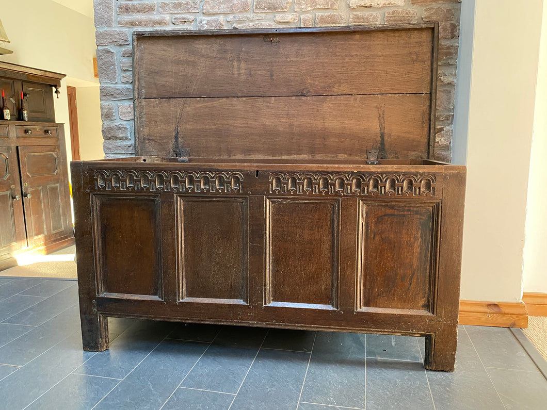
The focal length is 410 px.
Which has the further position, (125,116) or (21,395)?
(125,116)

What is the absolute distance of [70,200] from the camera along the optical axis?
15.6ft

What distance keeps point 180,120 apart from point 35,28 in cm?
312

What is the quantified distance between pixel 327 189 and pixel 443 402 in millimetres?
914

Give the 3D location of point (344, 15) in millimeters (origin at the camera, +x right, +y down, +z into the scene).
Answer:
(397, -1054, 2279)

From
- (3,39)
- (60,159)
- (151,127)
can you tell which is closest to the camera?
(151,127)

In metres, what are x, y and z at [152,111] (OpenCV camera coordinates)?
(-0.74, -0.57, 2.51)

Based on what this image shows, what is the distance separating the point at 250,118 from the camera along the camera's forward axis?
2424 millimetres

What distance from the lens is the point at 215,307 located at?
6.01ft

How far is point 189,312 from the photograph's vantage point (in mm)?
1851

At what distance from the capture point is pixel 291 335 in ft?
6.93

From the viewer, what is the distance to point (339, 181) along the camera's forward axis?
169cm

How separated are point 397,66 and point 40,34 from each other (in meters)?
4.11

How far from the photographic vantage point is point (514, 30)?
2.03m

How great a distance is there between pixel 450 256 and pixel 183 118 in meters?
1.67

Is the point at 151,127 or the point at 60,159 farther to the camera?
the point at 60,159

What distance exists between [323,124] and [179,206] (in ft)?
3.30

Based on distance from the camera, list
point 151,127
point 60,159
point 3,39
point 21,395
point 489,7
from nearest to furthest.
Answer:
point 21,395, point 489,7, point 151,127, point 3,39, point 60,159

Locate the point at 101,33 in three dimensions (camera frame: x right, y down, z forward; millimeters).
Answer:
(-1054, -1049, 2514)

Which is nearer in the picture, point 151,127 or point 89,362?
point 89,362

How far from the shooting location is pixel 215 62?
7.91 feet

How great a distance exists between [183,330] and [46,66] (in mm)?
3935

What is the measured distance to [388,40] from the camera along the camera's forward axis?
226cm
